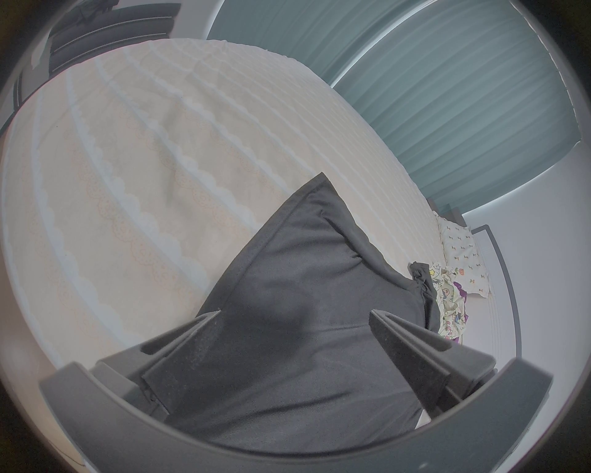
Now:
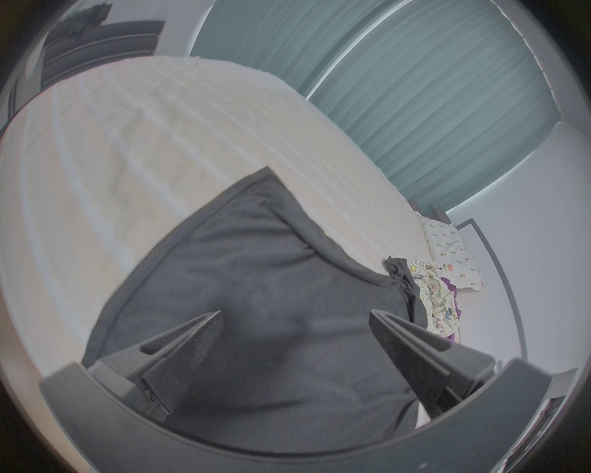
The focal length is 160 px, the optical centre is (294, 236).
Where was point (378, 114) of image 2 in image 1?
[404, 109]
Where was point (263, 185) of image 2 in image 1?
[319, 193]
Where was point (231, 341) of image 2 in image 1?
[303, 347]
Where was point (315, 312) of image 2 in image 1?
[362, 315]
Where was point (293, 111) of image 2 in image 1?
[325, 104]
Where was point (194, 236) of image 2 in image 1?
[266, 249]
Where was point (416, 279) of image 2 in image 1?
[434, 283]
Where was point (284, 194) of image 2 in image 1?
[337, 202]
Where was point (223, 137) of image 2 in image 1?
[272, 135]
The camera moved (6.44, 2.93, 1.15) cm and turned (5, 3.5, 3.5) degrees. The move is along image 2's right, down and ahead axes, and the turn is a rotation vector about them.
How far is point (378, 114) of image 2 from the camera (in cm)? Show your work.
Same point in image 1: (404, 109)
Lens distortion: too large to triangulate
Depth by eye ≈ 103.7 cm
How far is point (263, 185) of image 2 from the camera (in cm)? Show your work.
Same point in image 1: (319, 193)
Lens distortion: small
Corrected for the turn = (319, 193) rotated by (-5, -3.5, -3.5) degrees = (307, 207)
Shift in x = 307 - 263 = 44 px
Pixels from centre = 307 - 294 = 13 px
Depth = (focal length · move right - pixels from centre · move ahead) / shift = (160 · 6.44 - 13 · 1.15) / 44 = (1030.4 - 14.95) / 44 = 1015.45 / 44 = 23.1 cm
